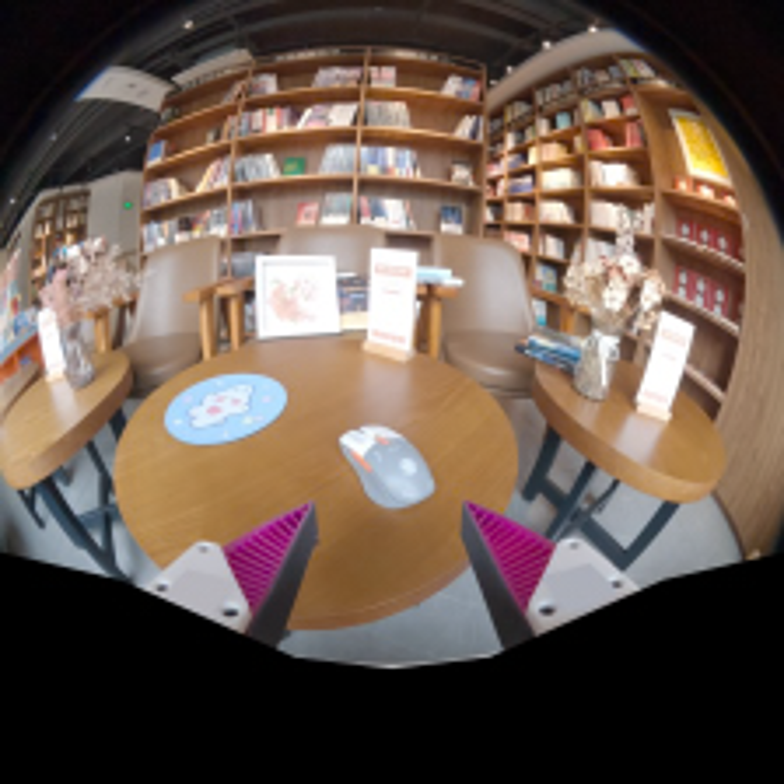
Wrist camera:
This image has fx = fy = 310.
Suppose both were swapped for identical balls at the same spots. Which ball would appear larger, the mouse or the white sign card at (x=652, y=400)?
the mouse
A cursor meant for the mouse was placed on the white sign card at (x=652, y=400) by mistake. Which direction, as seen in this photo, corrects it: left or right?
left
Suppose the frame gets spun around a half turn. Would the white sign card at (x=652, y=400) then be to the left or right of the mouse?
left
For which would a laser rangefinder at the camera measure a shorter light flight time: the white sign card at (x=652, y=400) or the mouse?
the mouse
